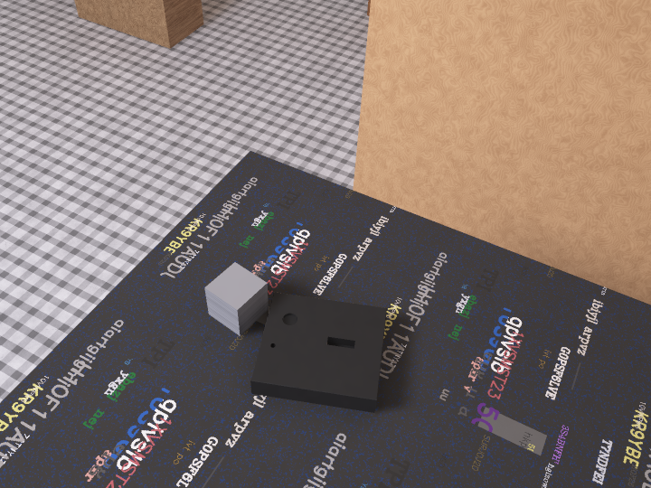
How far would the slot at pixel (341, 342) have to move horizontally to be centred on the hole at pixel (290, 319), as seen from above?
around 1.8 inches
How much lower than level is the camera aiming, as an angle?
around 47°
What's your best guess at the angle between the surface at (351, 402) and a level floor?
around 90°
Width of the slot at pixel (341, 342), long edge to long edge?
around 0.3 inches
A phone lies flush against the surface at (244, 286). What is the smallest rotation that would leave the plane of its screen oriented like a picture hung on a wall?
around 90°
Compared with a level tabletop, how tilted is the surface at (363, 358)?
around 0°
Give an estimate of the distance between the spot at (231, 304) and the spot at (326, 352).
around 3.3 inches
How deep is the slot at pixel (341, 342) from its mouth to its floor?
around 0.3 inches
